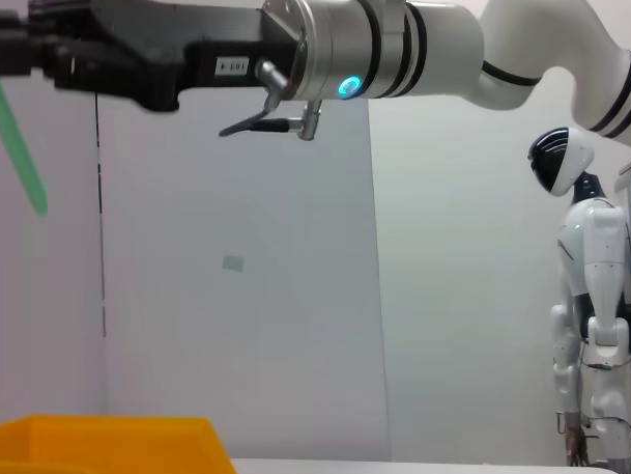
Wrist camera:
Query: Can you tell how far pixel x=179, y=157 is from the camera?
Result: about 0.91 meters
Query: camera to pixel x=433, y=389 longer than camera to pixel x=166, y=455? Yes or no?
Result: yes
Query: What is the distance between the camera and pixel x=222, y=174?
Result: about 0.90 meters
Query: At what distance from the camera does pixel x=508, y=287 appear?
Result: about 2.62 meters
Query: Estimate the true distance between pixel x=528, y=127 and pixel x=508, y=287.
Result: about 0.67 meters
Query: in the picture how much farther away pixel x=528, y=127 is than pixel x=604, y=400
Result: about 0.96 meters
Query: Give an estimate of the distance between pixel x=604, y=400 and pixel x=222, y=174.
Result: about 1.30 meters
